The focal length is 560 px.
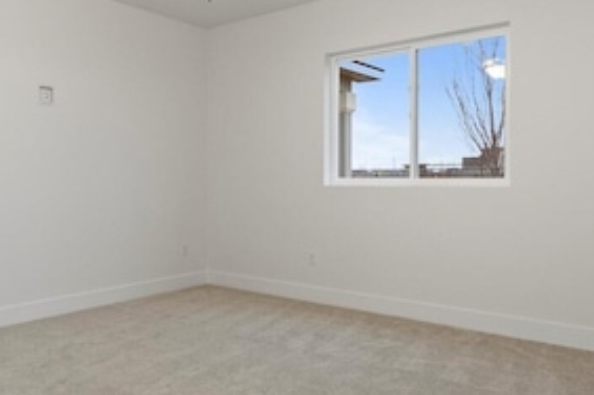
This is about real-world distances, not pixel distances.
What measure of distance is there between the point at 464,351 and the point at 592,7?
95.3 inches

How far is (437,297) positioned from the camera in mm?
4635

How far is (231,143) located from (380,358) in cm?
293

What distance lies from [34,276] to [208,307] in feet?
4.92

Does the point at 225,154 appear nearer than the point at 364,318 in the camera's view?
No

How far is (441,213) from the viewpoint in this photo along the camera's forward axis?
4.63m

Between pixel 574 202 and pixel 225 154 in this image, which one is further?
pixel 225 154

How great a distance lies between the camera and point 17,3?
4.14 meters

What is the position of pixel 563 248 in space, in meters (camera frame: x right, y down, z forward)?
(1.78, 0.35, 4.13)

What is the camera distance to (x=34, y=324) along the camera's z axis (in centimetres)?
412

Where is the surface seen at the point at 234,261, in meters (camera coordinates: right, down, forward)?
(-0.69, 0.67, 5.81)

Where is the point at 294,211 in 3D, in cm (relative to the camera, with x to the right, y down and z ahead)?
(-6, 13, 540)

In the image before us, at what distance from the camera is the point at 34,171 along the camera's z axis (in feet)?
14.1

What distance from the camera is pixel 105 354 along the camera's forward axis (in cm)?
348

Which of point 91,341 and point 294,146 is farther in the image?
point 294,146

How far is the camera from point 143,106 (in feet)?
17.3

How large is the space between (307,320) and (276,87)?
2284 mm

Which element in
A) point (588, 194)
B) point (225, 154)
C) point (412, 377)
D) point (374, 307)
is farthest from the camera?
point (225, 154)

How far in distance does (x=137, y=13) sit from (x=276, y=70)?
4.73ft

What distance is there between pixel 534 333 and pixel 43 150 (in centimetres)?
398

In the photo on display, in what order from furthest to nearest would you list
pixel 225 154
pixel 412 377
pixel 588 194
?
1. pixel 225 154
2. pixel 588 194
3. pixel 412 377

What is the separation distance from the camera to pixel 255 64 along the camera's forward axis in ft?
18.5

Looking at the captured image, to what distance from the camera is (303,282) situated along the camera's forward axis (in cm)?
535
